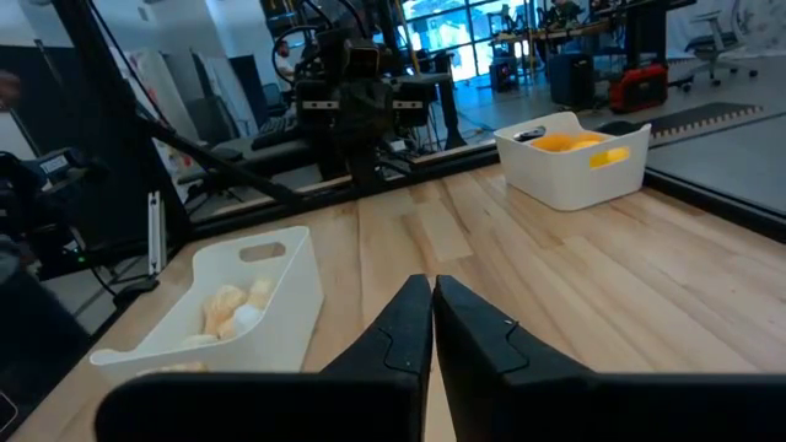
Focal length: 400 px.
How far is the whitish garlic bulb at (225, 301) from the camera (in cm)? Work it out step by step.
Real span ≈ 4.9 cm
Opposite edges: (205, 325), (237, 287)
Apparent span = √((237 − 205)² + (325 − 287)²) = 50 px
Depth = focal length × real span / apparent span = 400 × 4.9 / 50 = 39.2 cm
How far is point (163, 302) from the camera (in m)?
0.542
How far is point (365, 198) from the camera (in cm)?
74.3
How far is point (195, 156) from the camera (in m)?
0.692
